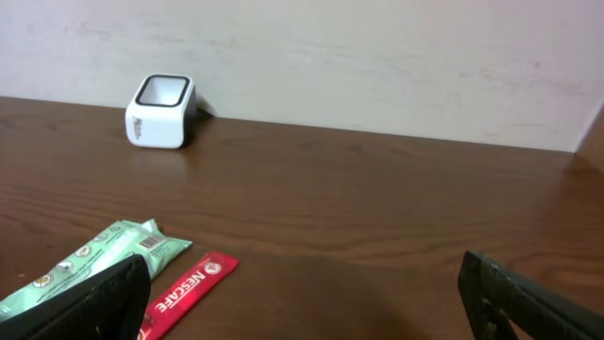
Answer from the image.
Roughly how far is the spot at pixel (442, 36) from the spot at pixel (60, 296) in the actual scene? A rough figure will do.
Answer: 58 centimeters
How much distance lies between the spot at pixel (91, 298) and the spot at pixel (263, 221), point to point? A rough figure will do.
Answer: 30 centimeters
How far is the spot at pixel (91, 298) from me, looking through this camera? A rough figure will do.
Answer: 7 centimeters
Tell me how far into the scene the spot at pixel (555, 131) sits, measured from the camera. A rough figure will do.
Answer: 57 centimeters
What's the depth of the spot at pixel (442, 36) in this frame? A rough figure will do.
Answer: 50 centimeters
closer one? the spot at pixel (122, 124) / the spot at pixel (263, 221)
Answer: the spot at pixel (263, 221)
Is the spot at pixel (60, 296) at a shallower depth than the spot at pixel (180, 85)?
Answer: yes
